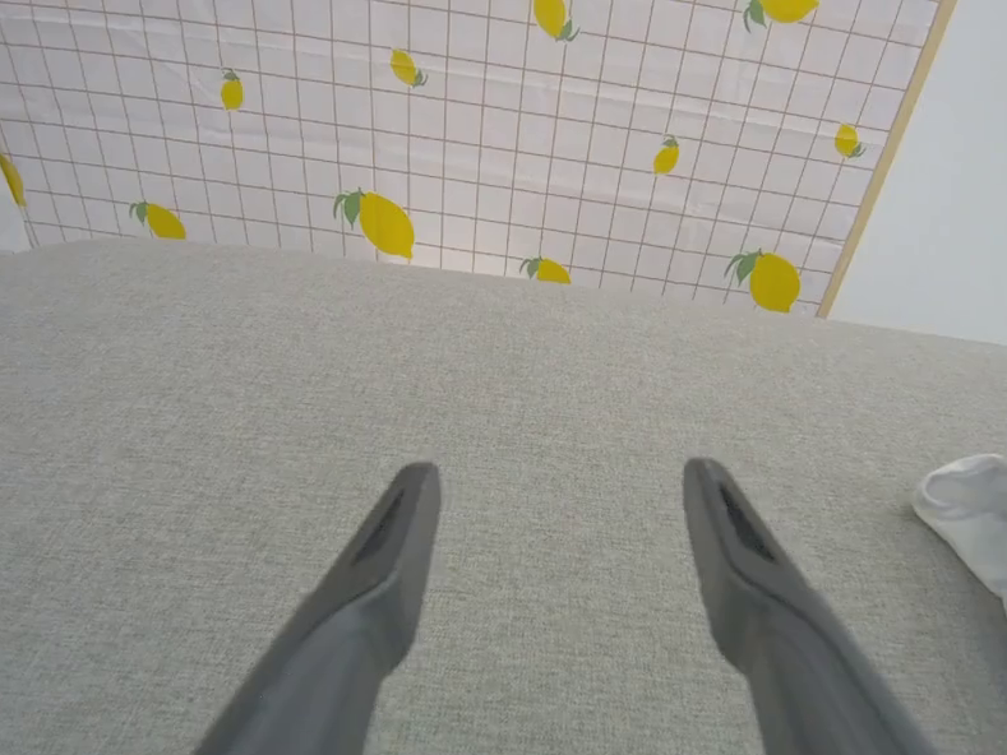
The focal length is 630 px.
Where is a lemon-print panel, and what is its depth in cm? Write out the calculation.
Pixel: (440, 128)
Edge pixels: (7, 157), (890, 157)
Size in pixels = 890 − 7 = 883 px
Real size ≈ 128.5 cm
Distance from the camera = focal length × real size / size in pixels = 630 × 128.5 / 883 = 91.7 cm
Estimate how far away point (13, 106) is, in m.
0.859
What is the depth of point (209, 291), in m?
0.382
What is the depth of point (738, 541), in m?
0.090
